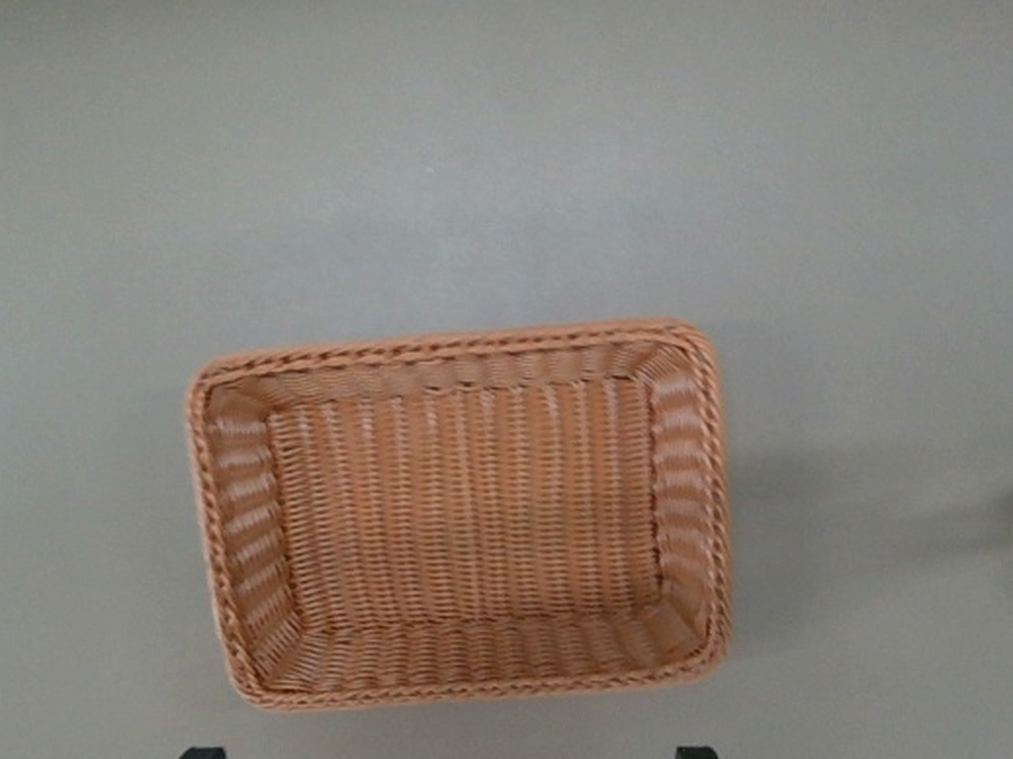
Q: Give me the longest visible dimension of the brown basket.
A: The longest measurement of the brown basket is around 33.7 cm.
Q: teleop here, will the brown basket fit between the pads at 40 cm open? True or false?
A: True
